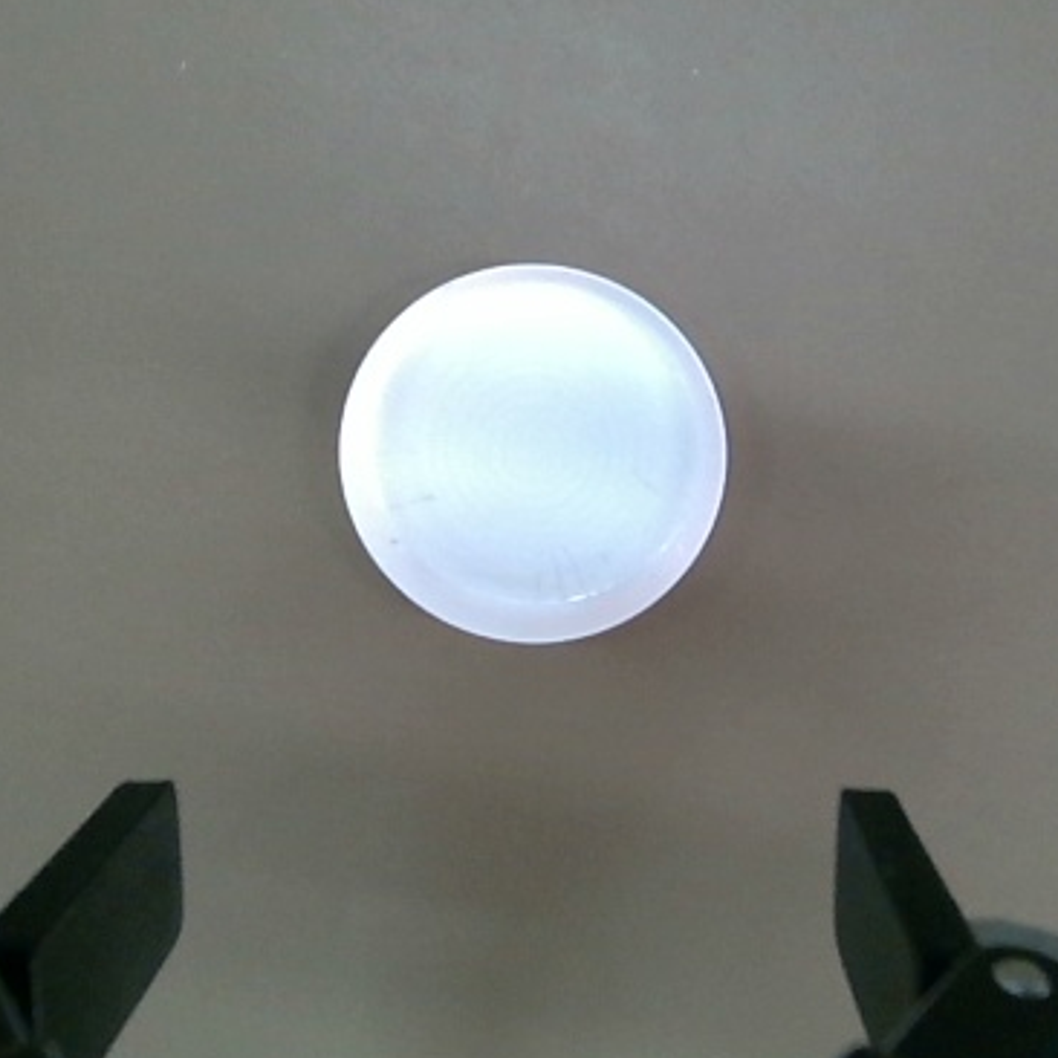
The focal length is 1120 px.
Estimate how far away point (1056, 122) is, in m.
0.523
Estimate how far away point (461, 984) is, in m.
0.598
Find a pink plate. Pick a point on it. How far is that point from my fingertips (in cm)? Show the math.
Where the fingertips would meet: pixel (520, 817), depth ≈ 16.4 cm
Pink plate: pixel (533, 449), depth ≈ 54.6 cm
Ahead = object depth − fingertip depth = 54.6 − 16.4 = 38.2 cm
Right of the fingertips ≈ -1.9 cm
Down from the fingertips ≈ -4.0 cm
Straight-line distance = √(ahead² + right² + down²) = √(38.2² + (-1.9)² + (-4.0)²) = 38.5 cm
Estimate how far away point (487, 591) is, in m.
0.556
